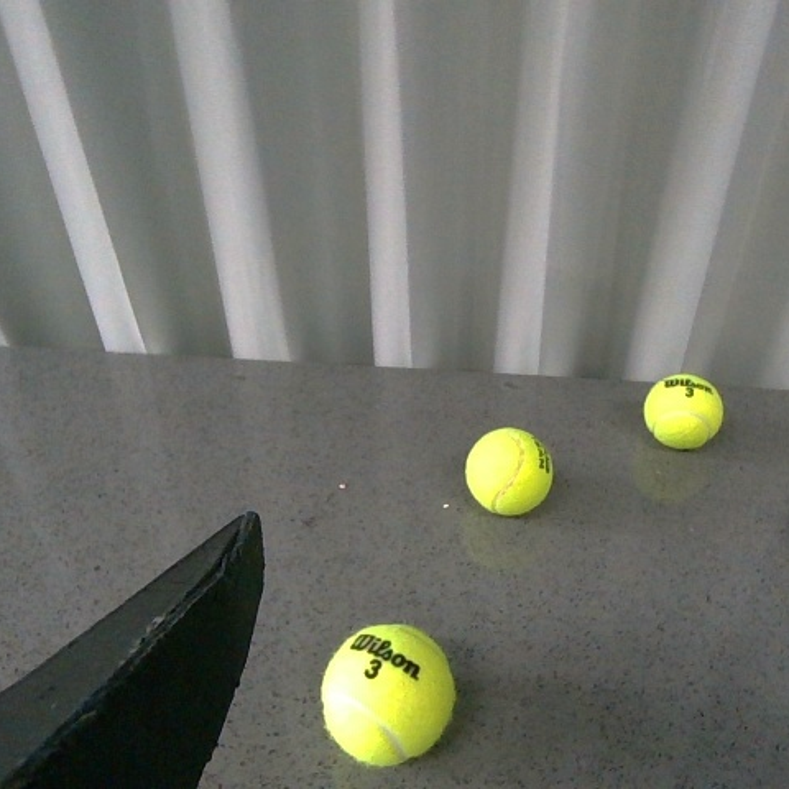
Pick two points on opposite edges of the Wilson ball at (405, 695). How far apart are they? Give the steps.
Real size ≈ 6.9 cm
Edges: (321, 695), (456, 695)
Apparent size = 456 - 321 = 135 px
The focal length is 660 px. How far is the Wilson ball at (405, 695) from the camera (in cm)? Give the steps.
Depth = focal length × real size / apparent size = 660 × 6.9 / 135 = 33.7 cm
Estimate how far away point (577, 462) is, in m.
0.59
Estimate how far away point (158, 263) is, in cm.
68.4
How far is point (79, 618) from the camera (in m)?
0.41
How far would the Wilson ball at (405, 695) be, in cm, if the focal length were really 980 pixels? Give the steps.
Depth = focal length × real size / apparent size = 980 × 6.9 / 135 = 50.1 cm
